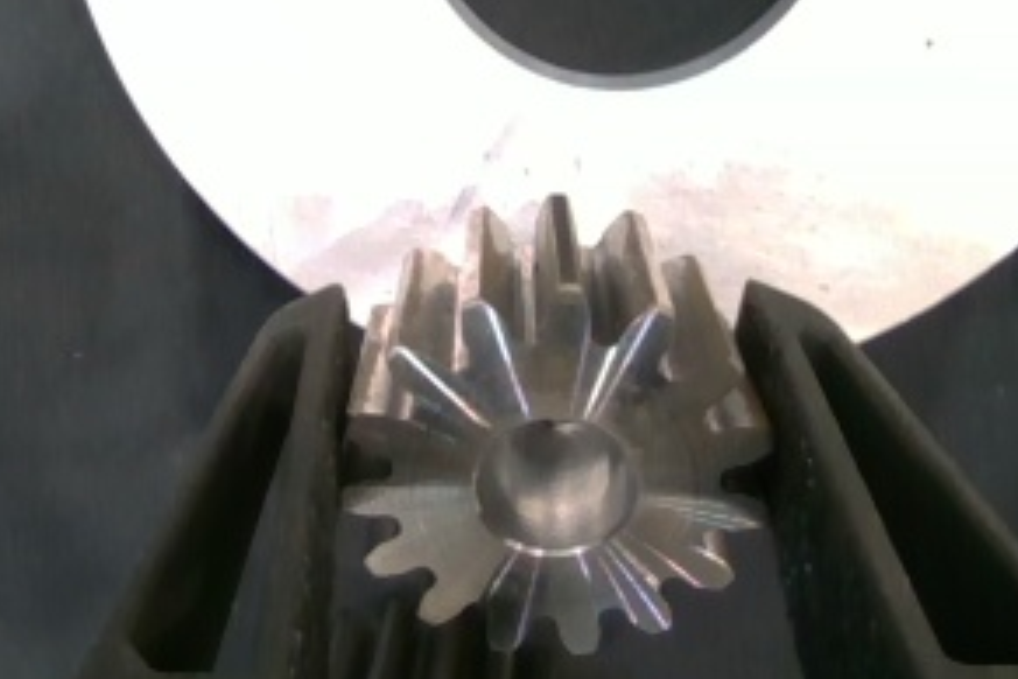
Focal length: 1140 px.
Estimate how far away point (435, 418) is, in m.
0.10
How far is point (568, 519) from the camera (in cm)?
10.9
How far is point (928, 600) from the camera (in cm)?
9.0
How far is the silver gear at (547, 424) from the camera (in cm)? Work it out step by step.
Actual size ≈ 3.8 cm
Edges: (350, 415), (766, 434)
Apparent size = √((766 − 350)² + (434 − 415)²) = 416 px
Distance = focal length × actual size / apparent size = 1140 × 3.8 / 416 = 10.4 cm
